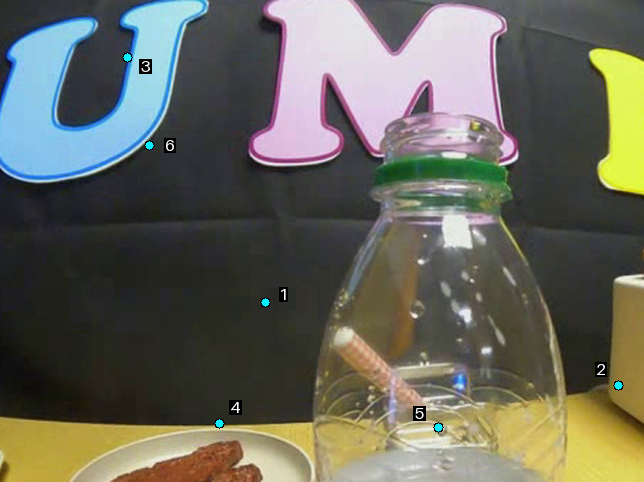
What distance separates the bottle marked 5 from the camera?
Approx. 8.4 cm
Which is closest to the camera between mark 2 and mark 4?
Mark 2
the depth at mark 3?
Approx. 55.6 cm
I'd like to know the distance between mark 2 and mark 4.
Approx. 46.6 cm
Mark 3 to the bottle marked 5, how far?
Approx. 65.6 cm
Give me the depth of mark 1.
Approx. 53.6 cm
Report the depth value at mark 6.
Approx. 54.5 cm
